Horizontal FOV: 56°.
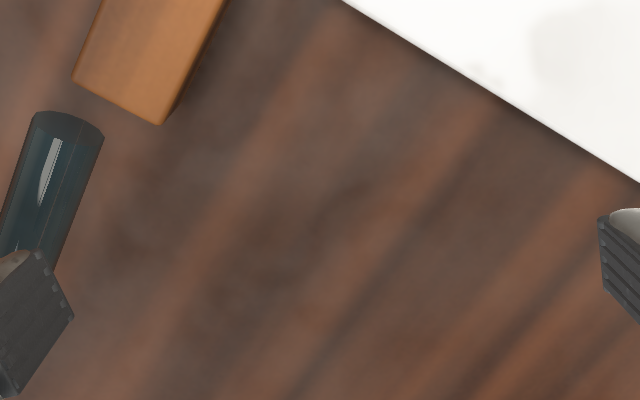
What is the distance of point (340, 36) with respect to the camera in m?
0.188

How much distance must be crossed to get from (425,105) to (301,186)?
0.164 feet

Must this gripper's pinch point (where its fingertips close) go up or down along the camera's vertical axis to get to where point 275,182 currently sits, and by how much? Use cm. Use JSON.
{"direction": "up", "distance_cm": 3.4}

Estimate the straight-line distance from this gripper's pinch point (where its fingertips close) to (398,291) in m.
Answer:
0.076

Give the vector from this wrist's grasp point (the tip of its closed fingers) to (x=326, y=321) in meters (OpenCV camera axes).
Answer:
(-0.003, 0.018, 0.077)

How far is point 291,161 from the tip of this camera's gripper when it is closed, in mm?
68

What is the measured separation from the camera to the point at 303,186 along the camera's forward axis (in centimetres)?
20.7

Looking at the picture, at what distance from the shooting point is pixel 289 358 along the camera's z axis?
9.25 inches

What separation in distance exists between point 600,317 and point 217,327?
146 mm

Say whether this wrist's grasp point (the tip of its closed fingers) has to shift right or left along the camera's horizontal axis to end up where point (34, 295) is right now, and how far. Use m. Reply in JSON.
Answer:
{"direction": "left", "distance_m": 0.070}

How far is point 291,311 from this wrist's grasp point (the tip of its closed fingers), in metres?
0.078

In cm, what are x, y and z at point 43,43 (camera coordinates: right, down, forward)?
(-8.7, -4.9, 18.8)

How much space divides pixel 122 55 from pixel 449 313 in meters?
0.147

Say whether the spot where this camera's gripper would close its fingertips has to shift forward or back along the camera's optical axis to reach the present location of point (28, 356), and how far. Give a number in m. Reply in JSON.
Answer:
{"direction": "back", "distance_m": 0.023}

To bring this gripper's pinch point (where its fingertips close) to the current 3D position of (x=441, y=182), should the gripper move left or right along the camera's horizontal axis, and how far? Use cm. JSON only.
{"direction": "right", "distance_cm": 3.7}

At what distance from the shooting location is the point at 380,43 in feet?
0.620

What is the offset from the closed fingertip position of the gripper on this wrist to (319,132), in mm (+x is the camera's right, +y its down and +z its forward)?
(-6, -51, 48)

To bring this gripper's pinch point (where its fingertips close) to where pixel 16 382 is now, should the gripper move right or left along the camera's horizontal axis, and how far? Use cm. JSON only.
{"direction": "left", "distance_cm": 6.7}

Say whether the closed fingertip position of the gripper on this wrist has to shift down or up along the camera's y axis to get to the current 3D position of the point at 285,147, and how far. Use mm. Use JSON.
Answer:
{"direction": "up", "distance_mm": 46}

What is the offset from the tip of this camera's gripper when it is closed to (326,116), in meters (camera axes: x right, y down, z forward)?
(-0.003, -0.056, 0.046)
